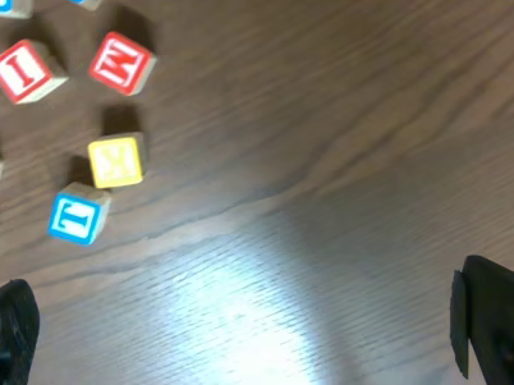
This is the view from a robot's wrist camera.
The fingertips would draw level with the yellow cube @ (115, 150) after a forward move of 17.3 centimeters.
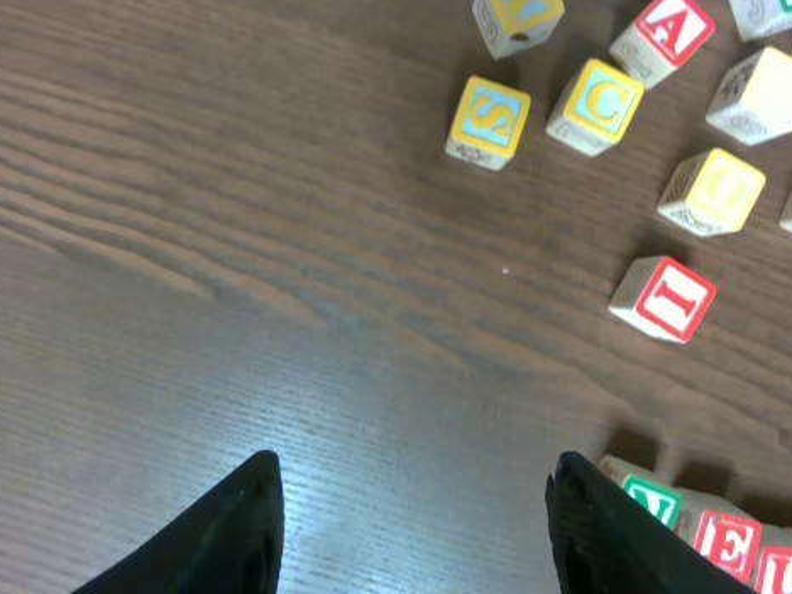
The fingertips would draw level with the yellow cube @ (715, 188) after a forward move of 17.7 centimeters.
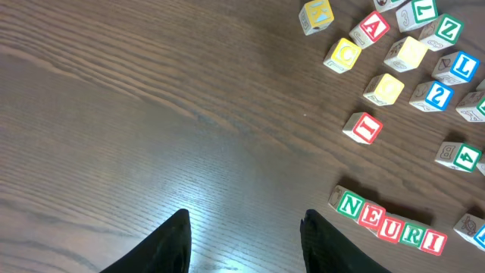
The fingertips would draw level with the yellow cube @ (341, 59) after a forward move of 24.3 centimeters.
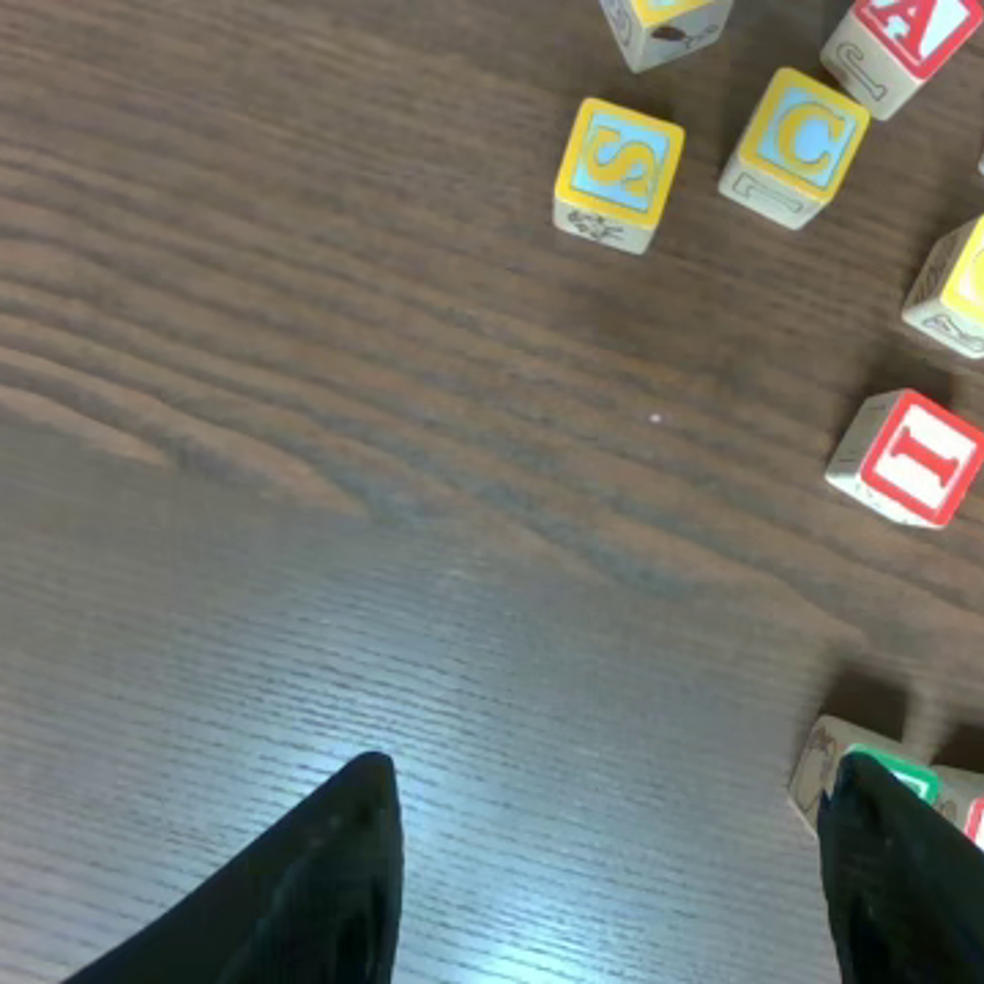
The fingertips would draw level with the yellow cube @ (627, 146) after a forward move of 19.0 centimeters.
